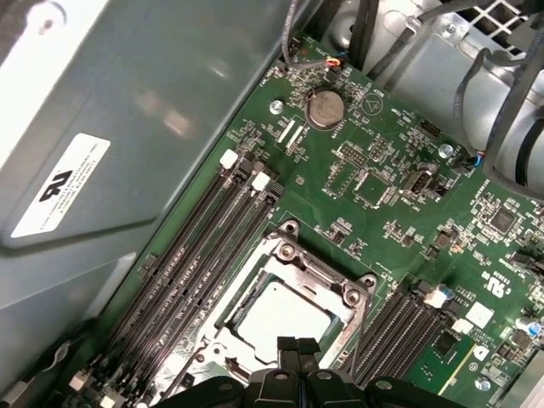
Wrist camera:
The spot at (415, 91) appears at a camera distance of 21 centimetres.
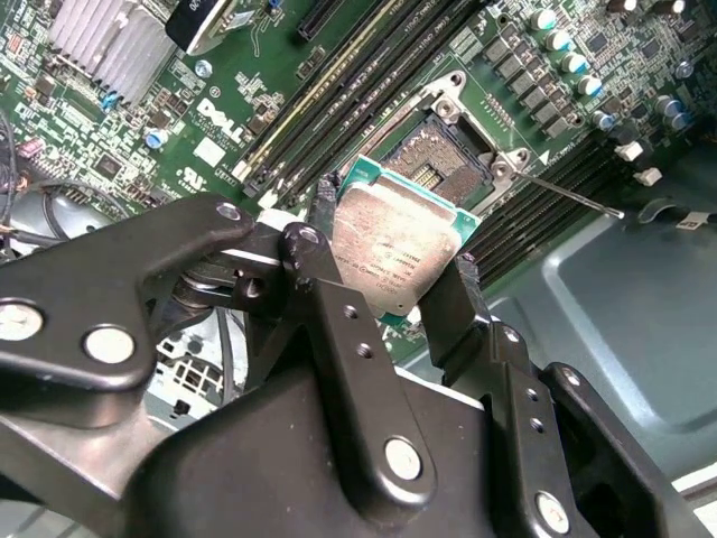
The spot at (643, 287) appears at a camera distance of 22 centimetres.
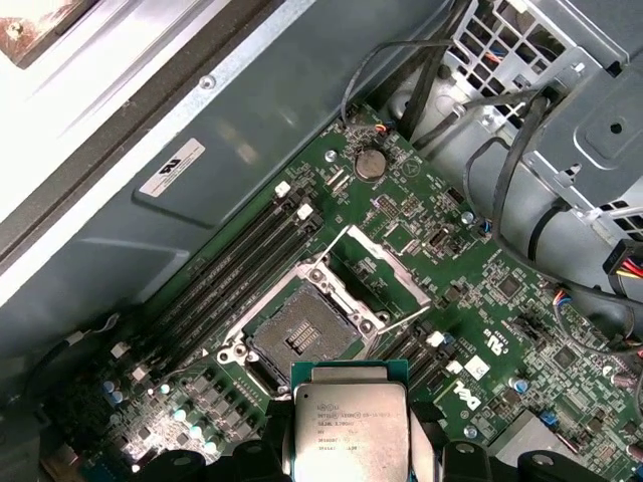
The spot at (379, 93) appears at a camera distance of 29 centimetres.
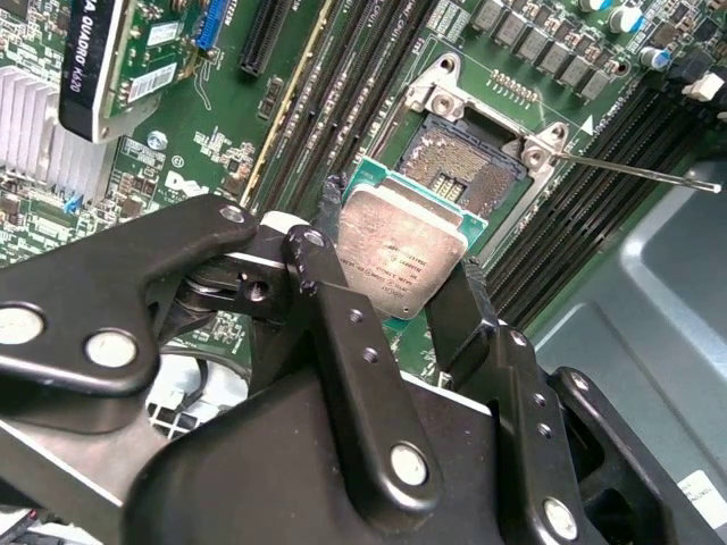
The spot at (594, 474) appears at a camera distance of 10 centimetres.
